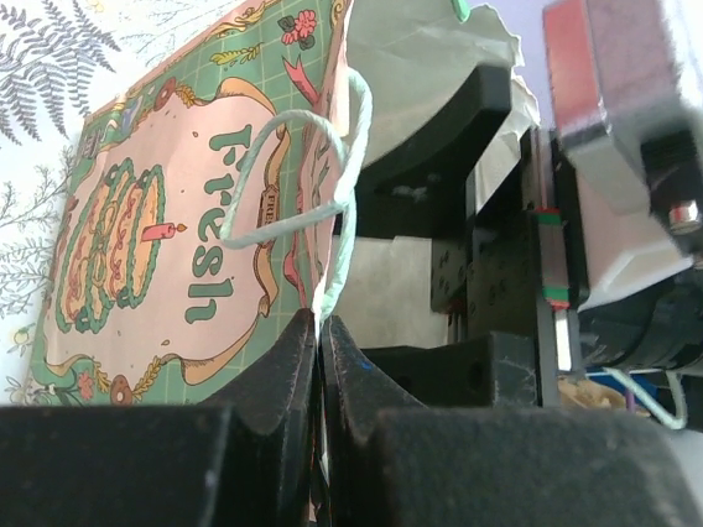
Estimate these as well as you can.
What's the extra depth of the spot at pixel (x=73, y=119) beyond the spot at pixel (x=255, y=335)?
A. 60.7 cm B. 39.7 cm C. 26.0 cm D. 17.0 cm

D

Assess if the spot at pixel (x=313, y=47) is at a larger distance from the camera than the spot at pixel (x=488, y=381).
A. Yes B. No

A

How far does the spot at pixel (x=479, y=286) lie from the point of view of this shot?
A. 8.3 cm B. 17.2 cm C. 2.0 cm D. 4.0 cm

B

